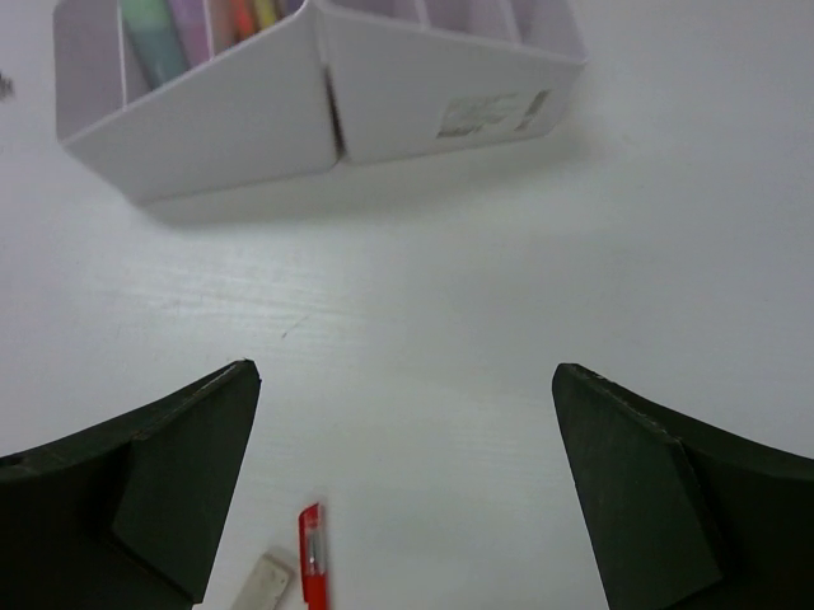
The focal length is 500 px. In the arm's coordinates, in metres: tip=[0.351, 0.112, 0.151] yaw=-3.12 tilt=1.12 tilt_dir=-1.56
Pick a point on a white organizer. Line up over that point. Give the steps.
White organizer: at (434, 75)
Going straight down, the gripper lands at: (399, 405)
Error right in the picture: about 0.017 m
Error up in the picture: about 0.163 m
Picture right, in the arm's axes = (cos(yaw), sin(yaw)) = (cos(-3.12), sin(-3.12)) = (-1.000, -0.022)
Picture up, in the arm's axes = (-sin(yaw), cos(yaw)) = (0.022, -1.000)
Move = error right * picture right + error up * picture up = 0.017 * (-1.000, -0.022) + 0.163 * (0.022, -1.000) = (-0.013, -0.163) m
Goal = tip + move = (0.351, 0.112) + (-0.013, -0.163) = (0.338, -0.051) m
Length of the move = sqrt((-0.013)^2 + (-0.163)^2) = 0.164 m
Lined up before moving (within 0.02 m)? 0.164 >= 0.02, so no
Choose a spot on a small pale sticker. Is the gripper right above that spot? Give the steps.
Small pale sticker: at (504, 113)
Going straight down, the gripper lands at: (399, 405)
Error right in the picture: about 0.063 m
Error up in the picture: about 0.174 m
Picture right, in the arm's axes = (cos(yaw), sin(yaw)) = (cos(-3.12), sin(-3.12)) = (-1.000, -0.022)
Picture up, in the arm's axes = (-sin(yaw), cos(yaw)) = (0.022, -1.000)
Move = error right * picture right + error up * picture up = 0.063 * (-1.000, -0.022) + 0.174 * (0.022, -1.000) = (-0.059, -0.175) m
Goal = tip + move = (0.351, 0.112) + (-0.059, -0.175) = (0.292, -0.063) m
Length of the move = sqrt((-0.059)^2 + (-0.175)^2) = 0.185 m
Lined up (within 0.02 m)? 0.185 >= 0.02, so no
